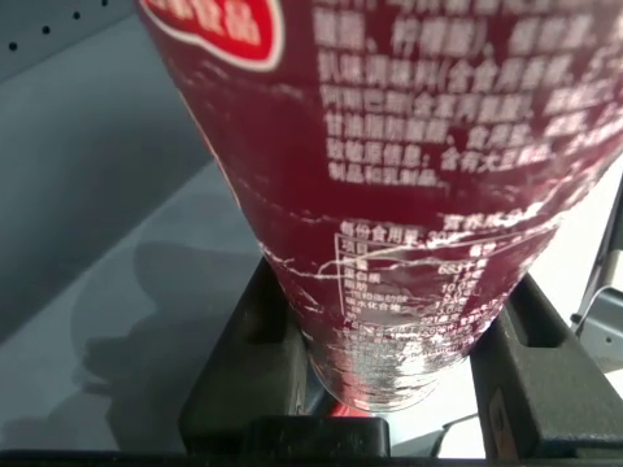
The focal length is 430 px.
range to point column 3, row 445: 0.183 meters
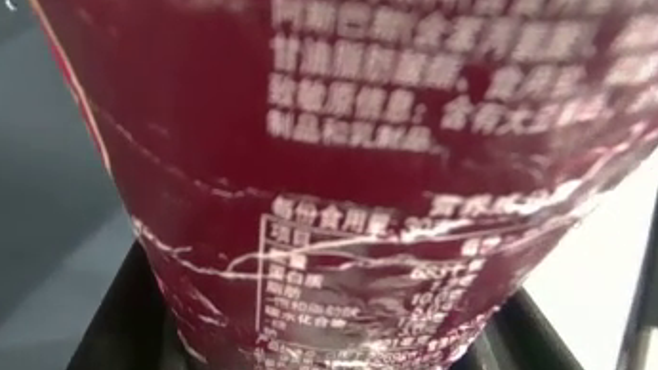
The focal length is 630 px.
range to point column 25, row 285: 0.269 meters
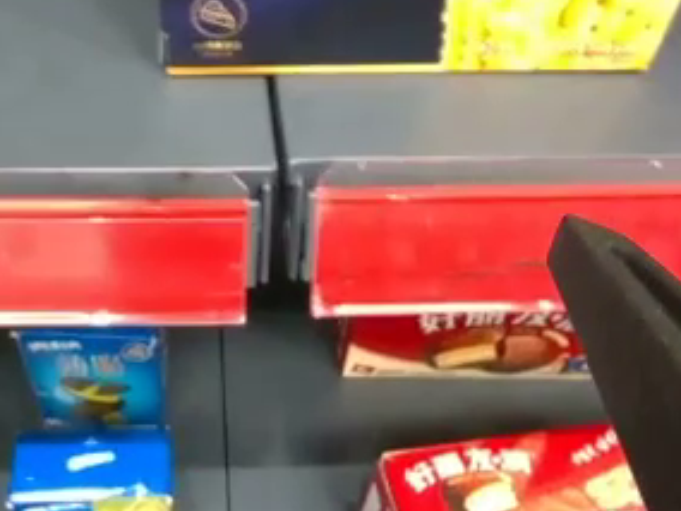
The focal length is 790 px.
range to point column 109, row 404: 0.571 meters
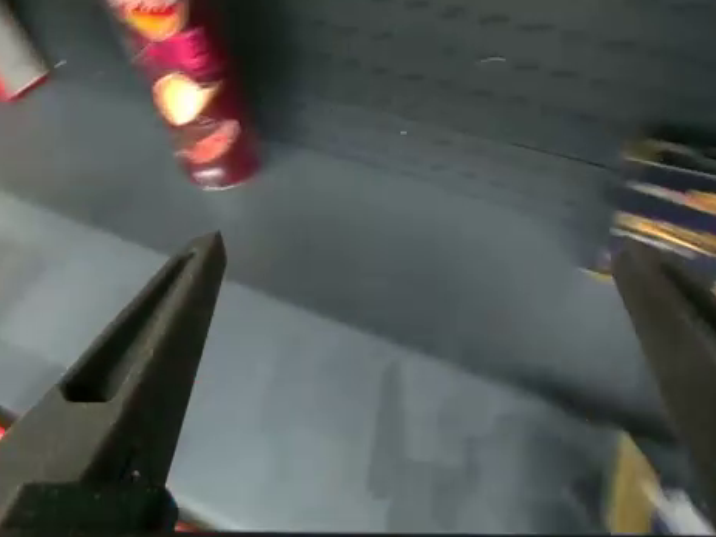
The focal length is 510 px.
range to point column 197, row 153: 0.403 meters
